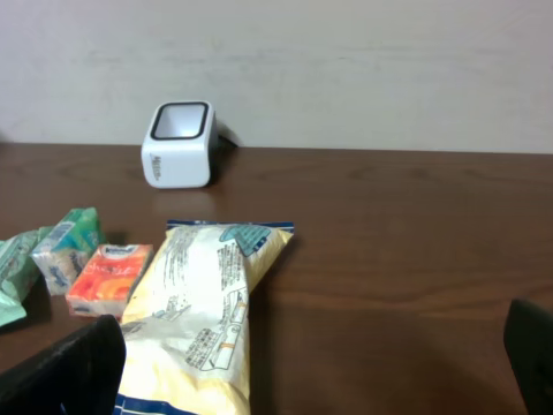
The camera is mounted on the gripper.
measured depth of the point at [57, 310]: 341 mm.
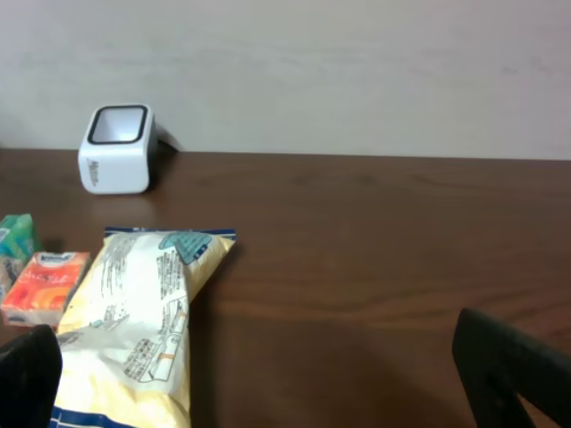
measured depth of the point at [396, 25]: 520 mm.
